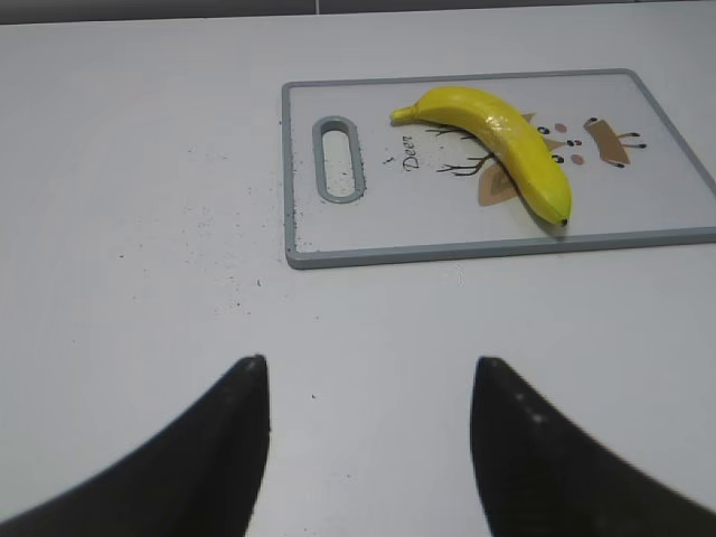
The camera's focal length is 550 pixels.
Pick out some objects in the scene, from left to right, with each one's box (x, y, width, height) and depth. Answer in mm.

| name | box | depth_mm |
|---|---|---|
| gray cutting board | [283, 69, 433, 199] | 458 |
| yellow banana | [392, 86, 180, 140] | 460 |

